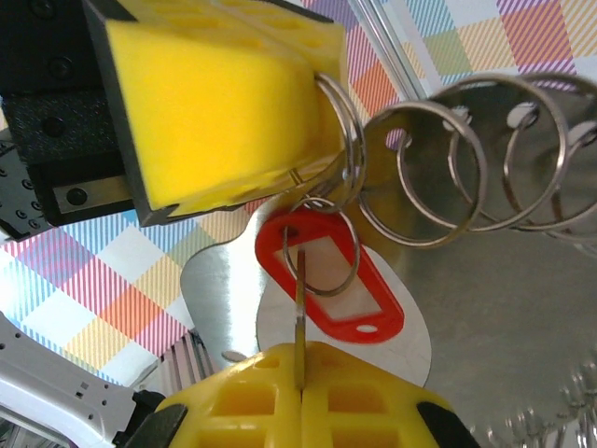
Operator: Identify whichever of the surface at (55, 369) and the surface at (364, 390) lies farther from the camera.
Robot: Farther: the surface at (55, 369)
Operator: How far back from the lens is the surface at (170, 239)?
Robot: Its depth is about 0.715 metres.
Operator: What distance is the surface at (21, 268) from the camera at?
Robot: The depth is 0.629 metres.
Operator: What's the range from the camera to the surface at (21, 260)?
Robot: It's 0.625 metres away.
